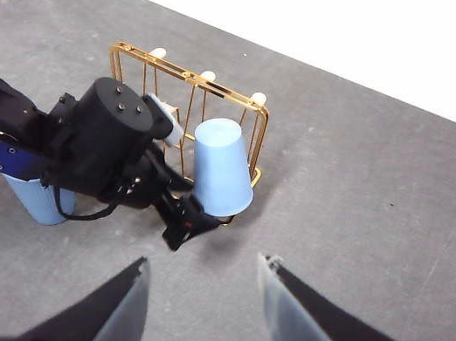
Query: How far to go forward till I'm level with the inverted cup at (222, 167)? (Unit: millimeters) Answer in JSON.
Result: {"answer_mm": 310}
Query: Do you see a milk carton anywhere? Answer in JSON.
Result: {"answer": false}
